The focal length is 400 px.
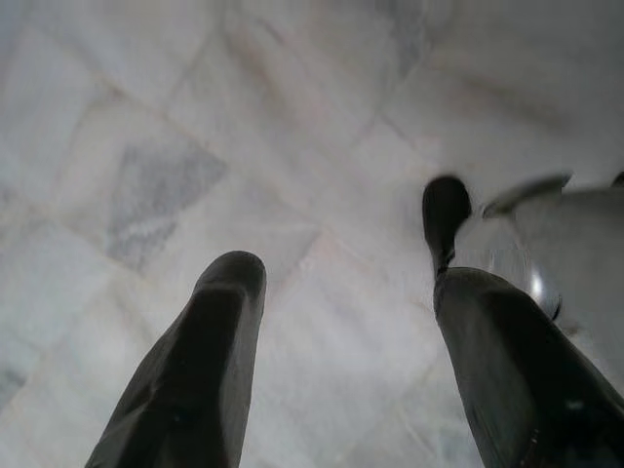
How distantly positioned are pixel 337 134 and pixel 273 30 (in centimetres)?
18.1

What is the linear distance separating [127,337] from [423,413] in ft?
1.694

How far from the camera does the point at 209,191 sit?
2.089 ft

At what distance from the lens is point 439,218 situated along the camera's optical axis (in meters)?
0.574

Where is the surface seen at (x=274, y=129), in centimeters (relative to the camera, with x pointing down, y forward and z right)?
(-15.7, 61.2, -6.2)

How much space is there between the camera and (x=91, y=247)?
676 millimetres

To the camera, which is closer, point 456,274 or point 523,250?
point 456,274

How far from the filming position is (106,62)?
24.70 inches

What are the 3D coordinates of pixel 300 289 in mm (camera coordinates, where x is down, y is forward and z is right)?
(93, 640, -23)

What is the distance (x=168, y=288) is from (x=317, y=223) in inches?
10.85

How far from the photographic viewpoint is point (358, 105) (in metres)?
0.594

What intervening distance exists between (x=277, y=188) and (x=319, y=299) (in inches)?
7.44

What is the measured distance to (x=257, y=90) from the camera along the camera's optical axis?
1.993 ft

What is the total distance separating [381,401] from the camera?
645mm

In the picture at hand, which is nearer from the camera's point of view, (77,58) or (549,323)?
(549,323)

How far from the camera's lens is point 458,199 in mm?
578

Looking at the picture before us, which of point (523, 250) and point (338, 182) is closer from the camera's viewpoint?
point (523, 250)

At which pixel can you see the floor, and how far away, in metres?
[147,146], 0.639 metres
